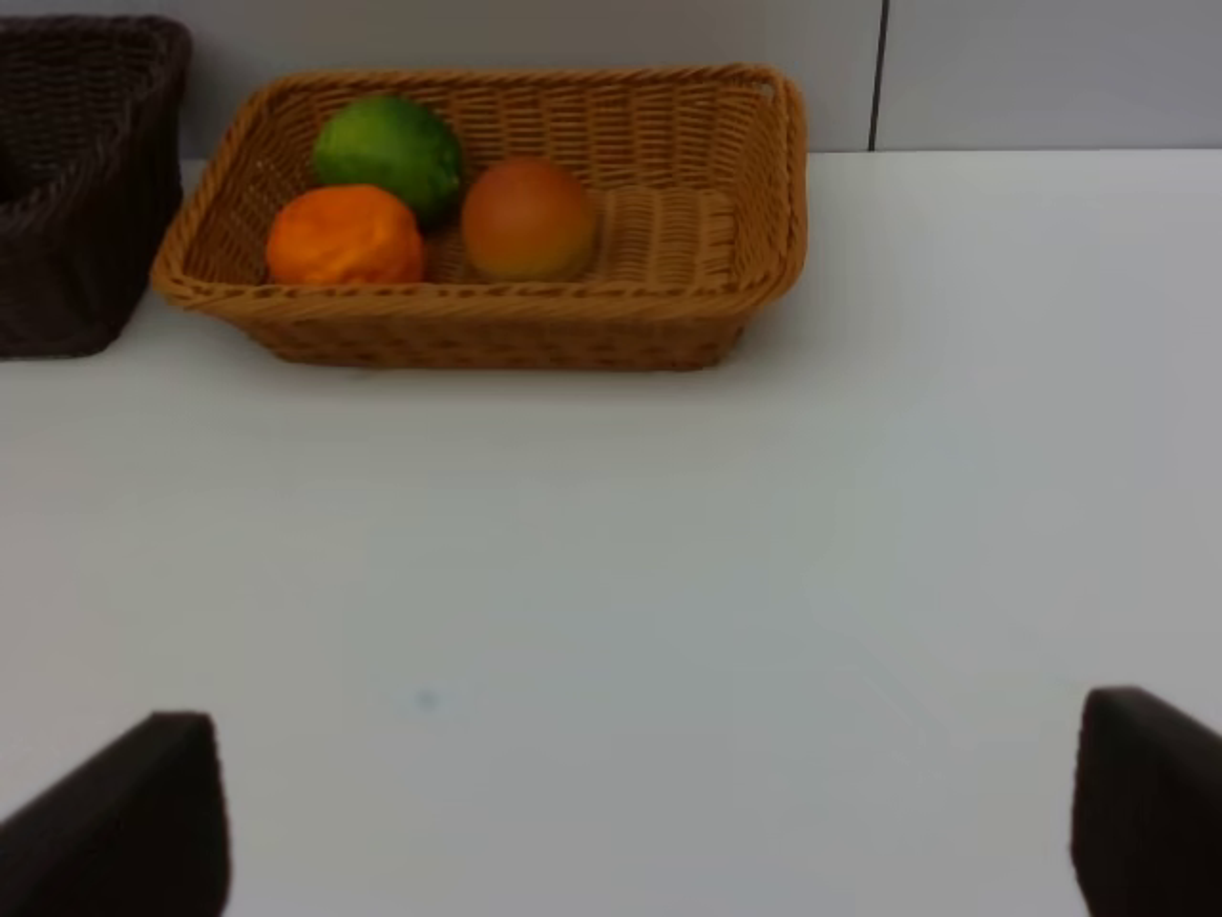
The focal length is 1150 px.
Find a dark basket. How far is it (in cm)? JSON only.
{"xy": [77, 191], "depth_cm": 52.3}
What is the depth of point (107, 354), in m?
0.602
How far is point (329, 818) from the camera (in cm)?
40.9
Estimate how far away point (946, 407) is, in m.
0.520
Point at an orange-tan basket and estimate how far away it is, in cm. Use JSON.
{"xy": [480, 335], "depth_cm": 52.9}
